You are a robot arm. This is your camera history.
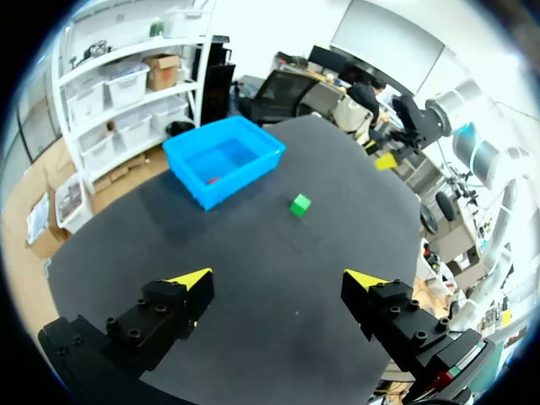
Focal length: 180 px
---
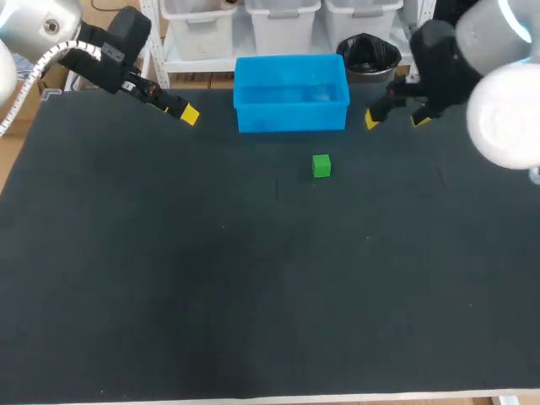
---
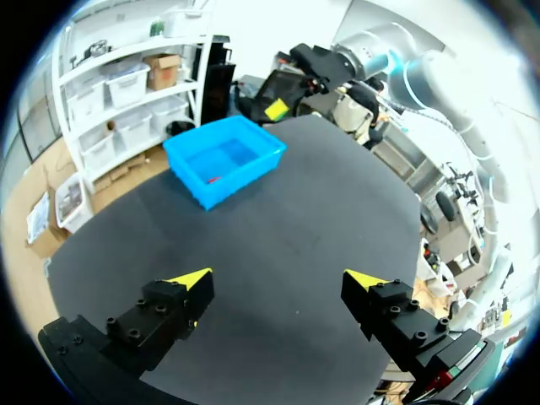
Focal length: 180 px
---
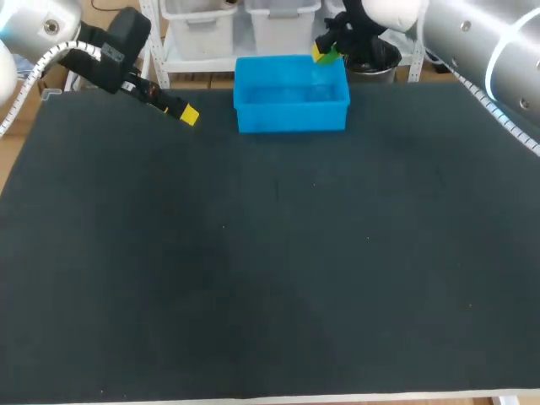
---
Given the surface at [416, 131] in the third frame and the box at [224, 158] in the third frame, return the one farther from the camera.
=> the surface at [416, 131] in the third frame
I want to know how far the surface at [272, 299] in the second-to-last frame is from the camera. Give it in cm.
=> 26.4 cm
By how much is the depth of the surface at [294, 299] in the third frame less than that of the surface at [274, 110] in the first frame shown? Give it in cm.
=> 100.8 cm
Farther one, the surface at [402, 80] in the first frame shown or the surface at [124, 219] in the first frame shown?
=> the surface at [402, 80] in the first frame shown
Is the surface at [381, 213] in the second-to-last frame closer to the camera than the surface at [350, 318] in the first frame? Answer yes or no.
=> no
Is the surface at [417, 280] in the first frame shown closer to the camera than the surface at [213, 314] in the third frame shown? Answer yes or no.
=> no
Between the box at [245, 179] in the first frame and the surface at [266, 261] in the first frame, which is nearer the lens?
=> the surface at [266, 261] in the first frame
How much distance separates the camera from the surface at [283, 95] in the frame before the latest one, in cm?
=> 117.7 cm
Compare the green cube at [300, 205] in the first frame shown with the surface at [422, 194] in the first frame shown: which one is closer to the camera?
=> the green cube at [300, 205] in the first frame shown
